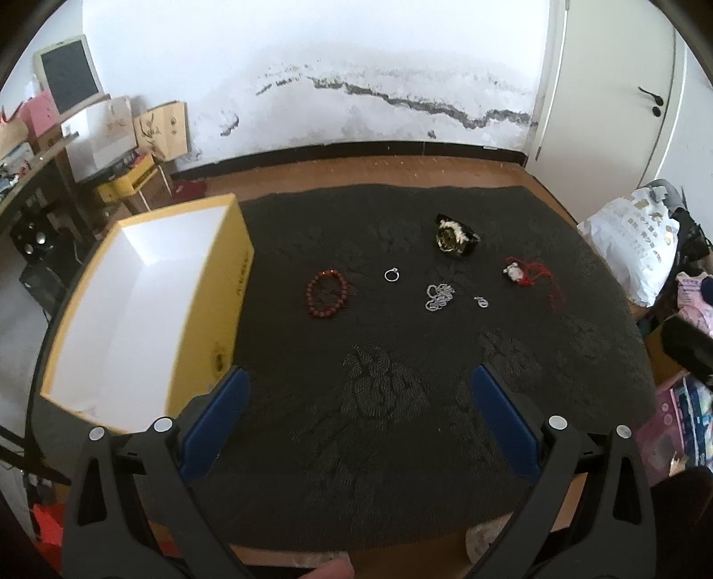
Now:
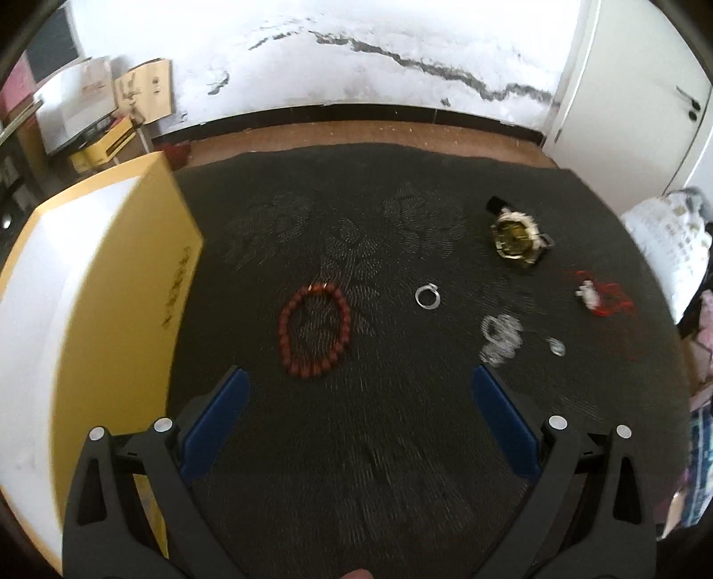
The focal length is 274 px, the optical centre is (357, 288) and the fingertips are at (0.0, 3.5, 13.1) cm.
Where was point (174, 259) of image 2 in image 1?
[241, 258]
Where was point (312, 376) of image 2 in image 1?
[325, 316]
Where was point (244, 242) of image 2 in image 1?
[281, 250]
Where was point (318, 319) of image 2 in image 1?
[328, 288]
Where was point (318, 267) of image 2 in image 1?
[328, 262]
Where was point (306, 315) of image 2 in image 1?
[322, 287]
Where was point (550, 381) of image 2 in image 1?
[475, 321]
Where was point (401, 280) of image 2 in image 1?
[376, 267]
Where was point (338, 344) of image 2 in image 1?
[340, 300]
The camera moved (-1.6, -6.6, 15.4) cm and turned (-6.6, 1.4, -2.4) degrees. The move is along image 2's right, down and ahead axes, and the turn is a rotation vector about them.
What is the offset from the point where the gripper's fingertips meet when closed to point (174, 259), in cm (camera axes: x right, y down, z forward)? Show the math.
Match in image 1: (241, 258)
Lens distortion: too large to triangulate
Depth by eye ≈ 18.3 cm
Right of the camera ≈ -14.7 cm
Down from the camera ≈ -2.3 cm
Offset = (right, down, depth) − fingertips = (-14.7, -2.3, 18.3) − (0.0, 3.5, 13.1) = (-14.7, -5.8, 5.2) cm
Is that point where the fingertips would close? no
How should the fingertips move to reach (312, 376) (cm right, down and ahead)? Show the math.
Match in image 1: (325, 316)
Lens distortion: small
With the camera's turn undone = (325, 316) rotated by (6.6, -1.4, 2.4) degrees = (318, 283)
Shift in y = 283 − 376 = -93 px
Pixels from centre = 283 − 288 = -5 px
Depth = (focal length × move down − pixels from centre × move ahead) / shift = (274 × (-6.6) − (-5) × 15.4) / (-93) = (-1808.4 − (-77)) / (-93) = -1731.4 / (-93) = 18.6 cm
Right of the camera ≈ -3.2 cm
Down from the camera ≈ 6.2 cm
Offset = (right, down, depth) − fingertips = (-3.2, 6.2, 18.6) − (0.0, 3.5, 13.1) = (-3.2, 2.7, 5.5) cm
Is that point where the fingertips would close? no
